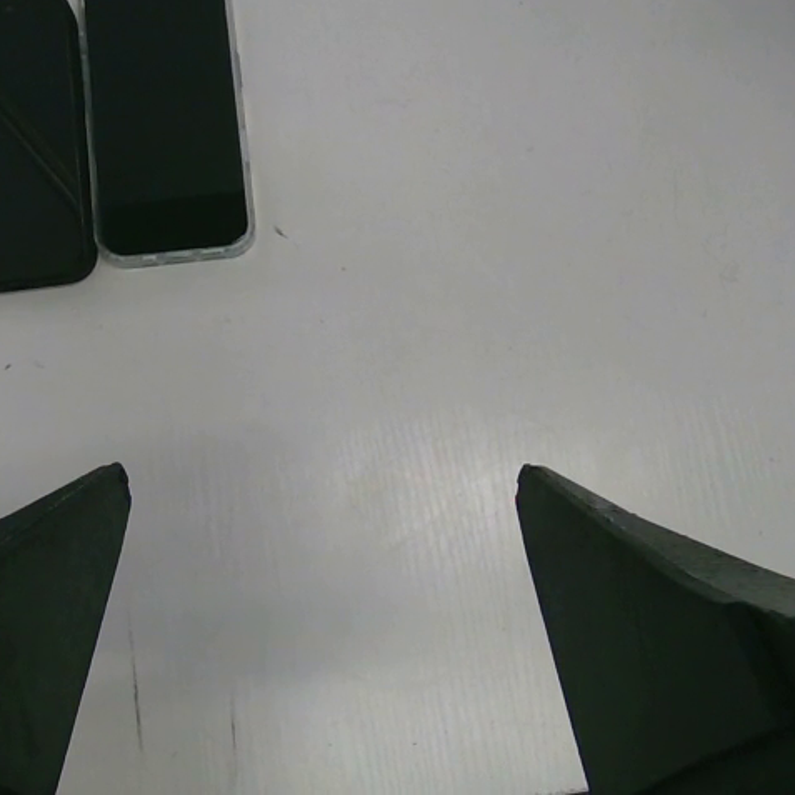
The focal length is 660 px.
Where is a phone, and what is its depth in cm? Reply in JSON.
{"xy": [170, 179], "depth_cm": 31.0}
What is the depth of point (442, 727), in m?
0.288
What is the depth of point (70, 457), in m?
0.296
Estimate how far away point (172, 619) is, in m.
0.289
